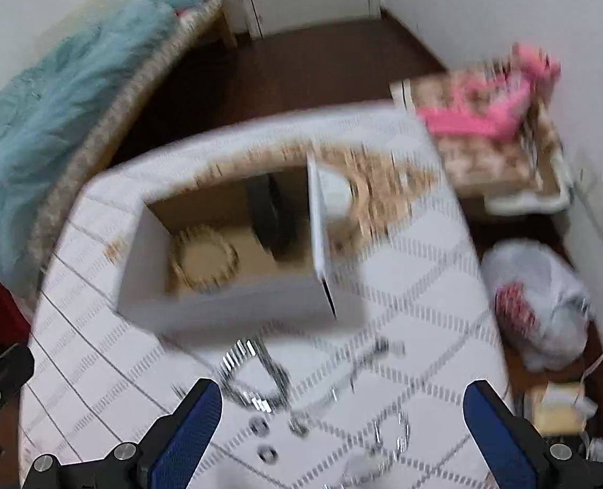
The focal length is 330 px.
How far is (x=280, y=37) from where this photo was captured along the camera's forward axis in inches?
76.60

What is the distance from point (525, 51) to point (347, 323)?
2.377 feet

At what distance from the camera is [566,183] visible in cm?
53.3

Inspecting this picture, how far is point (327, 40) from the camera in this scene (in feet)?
5.76

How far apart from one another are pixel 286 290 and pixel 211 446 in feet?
0.48

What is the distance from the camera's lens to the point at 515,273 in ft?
1.82

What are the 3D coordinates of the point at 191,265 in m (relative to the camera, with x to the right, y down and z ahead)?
(-0.116, 0.019, 0.331)

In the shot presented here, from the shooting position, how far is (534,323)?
457mm

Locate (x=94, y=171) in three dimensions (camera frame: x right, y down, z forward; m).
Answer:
(-0.518, -0.201, 0.684)

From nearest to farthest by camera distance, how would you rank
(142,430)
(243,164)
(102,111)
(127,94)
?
(142,430) < (243,164) < (102,111) < (127,94)

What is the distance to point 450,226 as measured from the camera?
0.29 m

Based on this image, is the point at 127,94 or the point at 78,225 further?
the point at 127,94

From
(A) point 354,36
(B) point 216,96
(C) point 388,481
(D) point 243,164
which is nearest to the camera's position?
(C) point 388,481

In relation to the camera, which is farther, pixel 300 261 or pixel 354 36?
pixel 354 36

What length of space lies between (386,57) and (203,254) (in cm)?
160.6

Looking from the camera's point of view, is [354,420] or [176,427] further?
[354,420]

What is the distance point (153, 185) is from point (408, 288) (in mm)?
375

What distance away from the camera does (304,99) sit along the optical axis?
1.33 meters

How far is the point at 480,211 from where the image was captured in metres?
0.64

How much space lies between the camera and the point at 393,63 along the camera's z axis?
1.43 meters

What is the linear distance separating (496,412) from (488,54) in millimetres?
1118

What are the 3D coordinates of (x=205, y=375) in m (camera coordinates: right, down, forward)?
(-0.087, 0.111, 0.261)

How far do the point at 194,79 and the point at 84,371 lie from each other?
1965 millimetres
